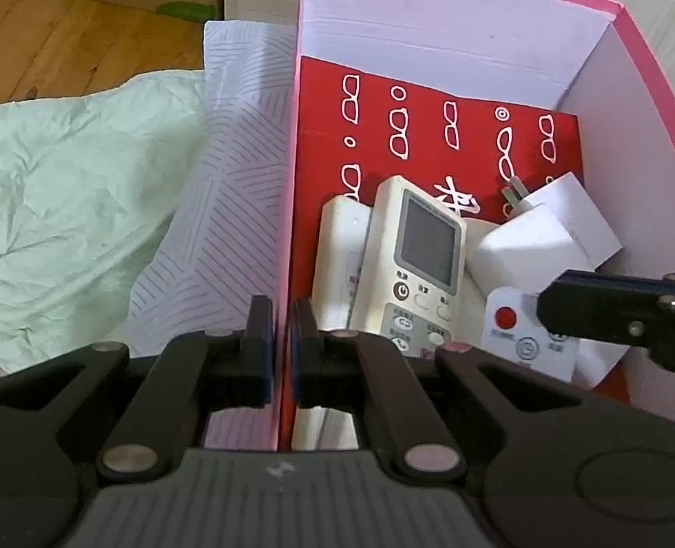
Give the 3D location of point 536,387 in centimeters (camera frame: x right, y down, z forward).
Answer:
(3.4, 2.0, 8.1)

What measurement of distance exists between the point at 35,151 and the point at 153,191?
0.188m

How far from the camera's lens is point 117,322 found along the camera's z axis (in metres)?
0.568

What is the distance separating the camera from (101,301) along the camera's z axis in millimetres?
568

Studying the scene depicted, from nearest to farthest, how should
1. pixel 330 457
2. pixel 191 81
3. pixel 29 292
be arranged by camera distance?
1. pixel 330 457
2. pixel 29 292
3. pixel 191 81

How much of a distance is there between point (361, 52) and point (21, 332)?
499 millimetres

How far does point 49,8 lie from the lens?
30.30 inches

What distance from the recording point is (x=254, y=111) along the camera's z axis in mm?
313

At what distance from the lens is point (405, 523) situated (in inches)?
2.06

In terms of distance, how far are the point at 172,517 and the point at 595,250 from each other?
273 millimetres

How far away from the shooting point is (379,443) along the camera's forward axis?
0.073 meters

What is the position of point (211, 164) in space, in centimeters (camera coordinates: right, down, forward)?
(-7.4, -6.4, 29.4)

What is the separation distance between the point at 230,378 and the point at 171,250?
7.66 inches

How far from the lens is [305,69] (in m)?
0.276

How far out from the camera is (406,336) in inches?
8.14

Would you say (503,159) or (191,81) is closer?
(503,159)

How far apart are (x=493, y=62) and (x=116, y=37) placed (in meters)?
0.714

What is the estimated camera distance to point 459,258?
0.245 metres

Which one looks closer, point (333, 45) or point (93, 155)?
point (333, 45)

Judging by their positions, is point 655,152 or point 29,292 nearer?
point 655,152

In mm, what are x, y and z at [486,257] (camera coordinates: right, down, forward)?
(70, -6, 234)

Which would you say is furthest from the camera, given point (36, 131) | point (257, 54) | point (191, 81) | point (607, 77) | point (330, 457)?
point (191, 81)

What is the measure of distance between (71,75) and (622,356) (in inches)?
33.06
